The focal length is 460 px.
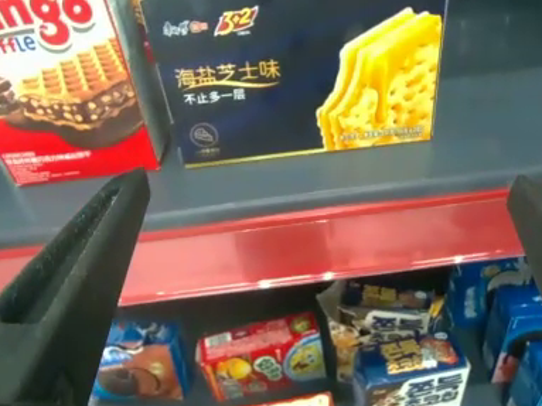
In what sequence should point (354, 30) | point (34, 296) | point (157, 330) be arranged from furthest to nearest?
point (157, 330) > point (354, 30) > point (34, 296)

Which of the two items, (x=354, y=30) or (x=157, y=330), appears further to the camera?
(x=157, y=330)

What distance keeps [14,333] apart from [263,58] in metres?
0.21

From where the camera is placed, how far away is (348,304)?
20.40 inches

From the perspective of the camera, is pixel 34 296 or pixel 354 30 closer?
pixel 34 296

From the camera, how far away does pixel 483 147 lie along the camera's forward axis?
0.895 ft

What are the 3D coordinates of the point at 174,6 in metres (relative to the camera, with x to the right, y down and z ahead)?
(-0.050, -0.103, 0.247)

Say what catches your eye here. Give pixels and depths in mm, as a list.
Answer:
- navy cracker box (299,60): 256 mm

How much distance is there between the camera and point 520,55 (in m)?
0.37

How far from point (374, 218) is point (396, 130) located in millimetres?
63

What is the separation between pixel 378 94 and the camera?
0.26m

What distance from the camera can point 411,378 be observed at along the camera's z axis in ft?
1.42

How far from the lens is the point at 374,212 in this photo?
247 mm

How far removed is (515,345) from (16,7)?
0.56 metres

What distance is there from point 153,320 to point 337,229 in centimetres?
41.7

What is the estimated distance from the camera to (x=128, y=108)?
0.873 ft

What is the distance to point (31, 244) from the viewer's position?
0.27 metres

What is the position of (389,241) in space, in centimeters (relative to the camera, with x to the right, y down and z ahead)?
(6.5, 2.1, 25.1)
